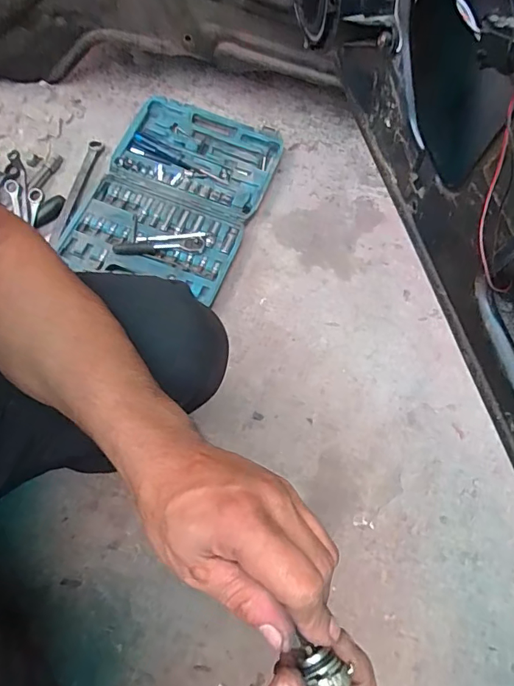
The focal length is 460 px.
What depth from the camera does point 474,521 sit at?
0.671 meters

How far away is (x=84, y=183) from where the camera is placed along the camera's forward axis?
88.9cm

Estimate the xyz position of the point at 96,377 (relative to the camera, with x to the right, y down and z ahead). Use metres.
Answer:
(-0.105, 0.022, 0.307)

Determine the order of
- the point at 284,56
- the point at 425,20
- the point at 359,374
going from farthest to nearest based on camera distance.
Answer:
the point at 284,56
the point at 359,374
the point at 425,20

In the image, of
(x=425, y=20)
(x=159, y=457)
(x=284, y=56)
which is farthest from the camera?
(x=284, y=56)

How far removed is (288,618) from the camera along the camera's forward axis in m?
0.227

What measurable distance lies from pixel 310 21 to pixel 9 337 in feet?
1.191

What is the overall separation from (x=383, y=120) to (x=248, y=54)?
545 millimetres

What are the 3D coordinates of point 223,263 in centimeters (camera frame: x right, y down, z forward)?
(-5.8, -13.7, 79.9)

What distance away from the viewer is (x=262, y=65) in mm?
859

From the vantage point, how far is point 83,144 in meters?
0.937

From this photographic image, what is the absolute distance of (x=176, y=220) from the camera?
844 mm

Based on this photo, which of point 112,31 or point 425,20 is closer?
point 425,20

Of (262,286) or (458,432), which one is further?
(262,286)

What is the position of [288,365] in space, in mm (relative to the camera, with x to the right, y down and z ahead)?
(52, 36, 755)

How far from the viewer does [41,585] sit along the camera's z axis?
644 mm

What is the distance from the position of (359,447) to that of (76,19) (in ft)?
2.984

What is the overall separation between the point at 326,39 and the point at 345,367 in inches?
18.46

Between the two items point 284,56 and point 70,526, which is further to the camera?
point 284,56

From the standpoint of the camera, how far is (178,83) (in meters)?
1.011

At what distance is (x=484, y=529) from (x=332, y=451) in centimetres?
24.2

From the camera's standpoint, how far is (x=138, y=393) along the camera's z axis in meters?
0.309

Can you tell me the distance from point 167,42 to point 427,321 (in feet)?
2.312
